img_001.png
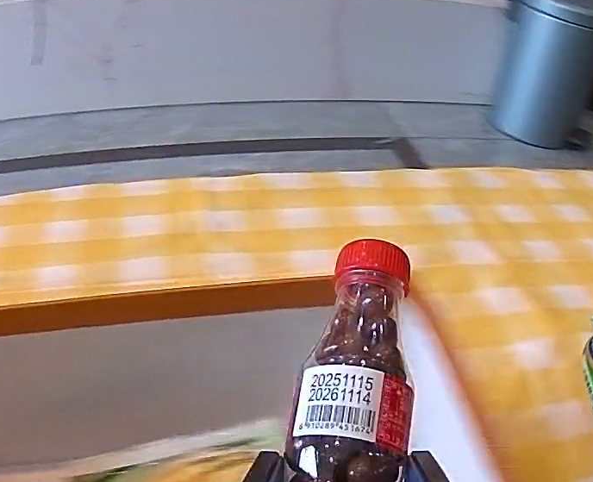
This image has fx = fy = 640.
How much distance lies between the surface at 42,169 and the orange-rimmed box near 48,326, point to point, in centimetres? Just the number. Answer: 111.9
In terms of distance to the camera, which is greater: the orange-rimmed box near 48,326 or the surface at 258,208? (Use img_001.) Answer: surface at 258,208
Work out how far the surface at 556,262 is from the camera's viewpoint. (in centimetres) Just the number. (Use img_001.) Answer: 48.7
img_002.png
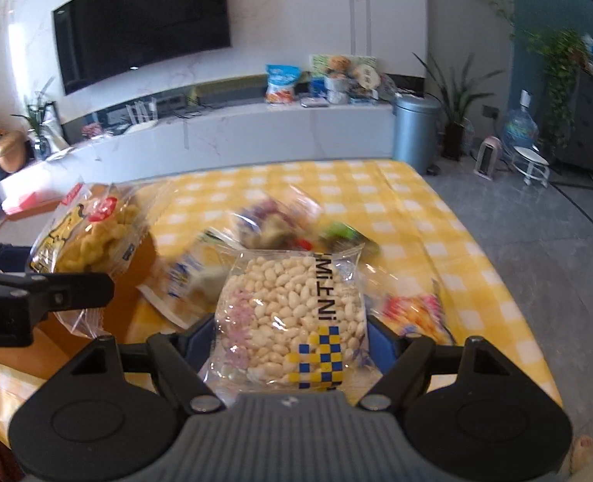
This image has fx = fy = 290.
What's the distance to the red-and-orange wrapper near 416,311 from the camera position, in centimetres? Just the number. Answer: 23.3
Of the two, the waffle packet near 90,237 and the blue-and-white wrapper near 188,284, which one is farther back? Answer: blue-and-white wrapper
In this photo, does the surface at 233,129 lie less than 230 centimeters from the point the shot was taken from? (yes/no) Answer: Yes.
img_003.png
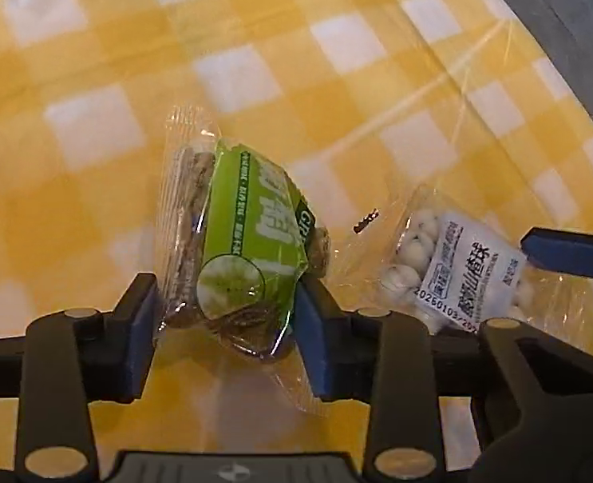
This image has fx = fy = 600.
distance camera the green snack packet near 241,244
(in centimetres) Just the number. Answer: 14.5
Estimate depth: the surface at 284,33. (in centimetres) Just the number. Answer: 25.1
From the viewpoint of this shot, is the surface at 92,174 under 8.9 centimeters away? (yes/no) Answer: No.
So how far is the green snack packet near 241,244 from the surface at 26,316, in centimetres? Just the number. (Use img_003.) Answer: 7.9
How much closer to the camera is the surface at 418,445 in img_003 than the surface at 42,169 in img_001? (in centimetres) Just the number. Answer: 120.3
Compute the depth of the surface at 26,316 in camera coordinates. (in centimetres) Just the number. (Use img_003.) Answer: 17.3
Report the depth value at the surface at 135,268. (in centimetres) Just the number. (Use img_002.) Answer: 30.2
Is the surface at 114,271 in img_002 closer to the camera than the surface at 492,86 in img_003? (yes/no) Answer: Yes.
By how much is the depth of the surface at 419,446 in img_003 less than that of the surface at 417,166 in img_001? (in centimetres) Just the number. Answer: 133.5
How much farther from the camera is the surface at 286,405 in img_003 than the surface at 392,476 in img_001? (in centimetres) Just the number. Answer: 6.0
